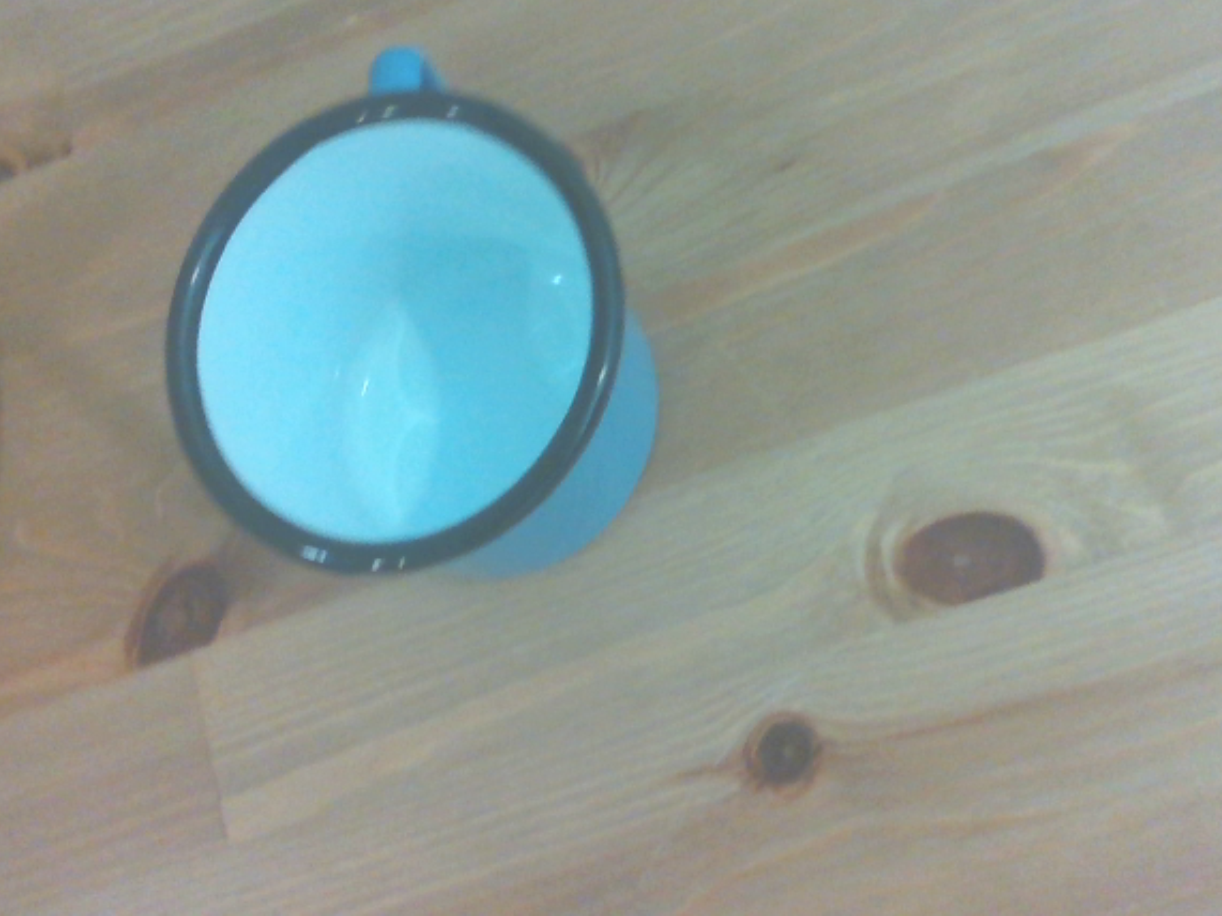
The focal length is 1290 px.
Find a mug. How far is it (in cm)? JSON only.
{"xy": [409, 364], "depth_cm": 31.9}
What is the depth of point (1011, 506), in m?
0.292
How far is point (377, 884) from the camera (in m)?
0.303
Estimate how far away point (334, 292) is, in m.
0.295
